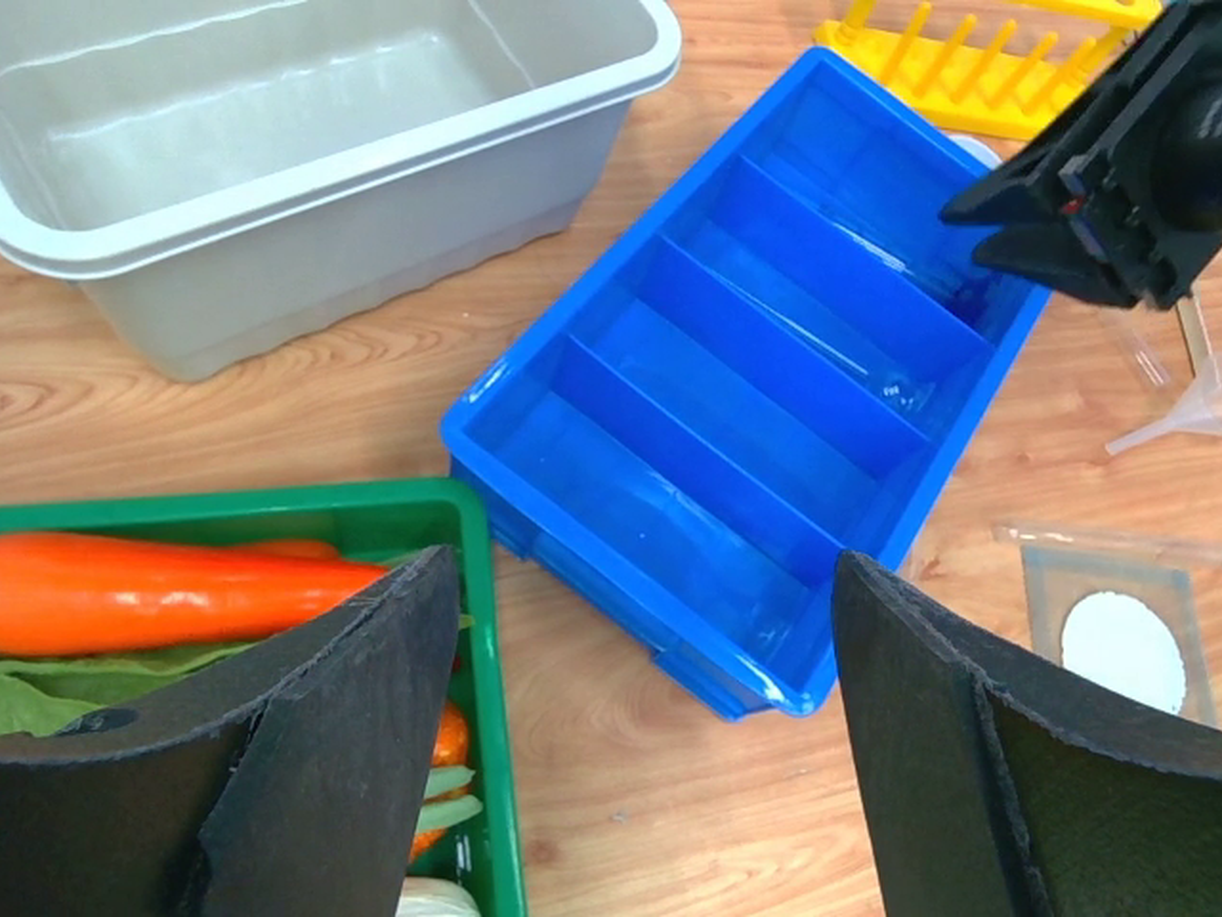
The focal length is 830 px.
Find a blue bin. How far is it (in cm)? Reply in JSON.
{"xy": [638, 419], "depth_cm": 41.7}
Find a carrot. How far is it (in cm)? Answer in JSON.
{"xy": [48, 593], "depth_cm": 28.7}
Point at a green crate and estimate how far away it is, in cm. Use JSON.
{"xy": [380, 516], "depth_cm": 36.0}
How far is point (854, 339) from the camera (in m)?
0.516
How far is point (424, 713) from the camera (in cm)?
12.4
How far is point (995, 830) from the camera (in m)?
0.080
